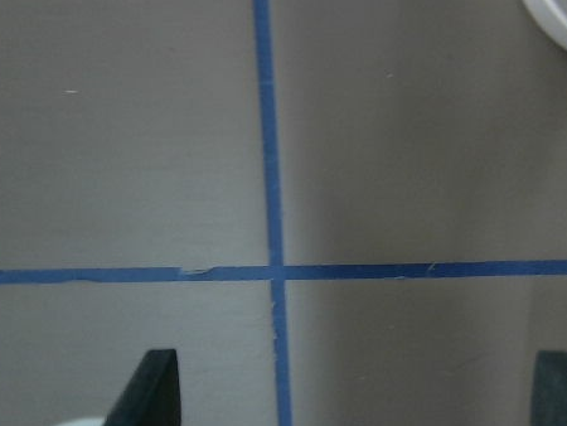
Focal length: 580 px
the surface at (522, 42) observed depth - 34 cm
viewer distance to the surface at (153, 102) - 36 cm
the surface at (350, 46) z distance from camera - 34 cm
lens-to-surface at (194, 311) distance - 38 cm
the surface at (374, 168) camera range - 35 cm
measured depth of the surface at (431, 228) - 36 cm
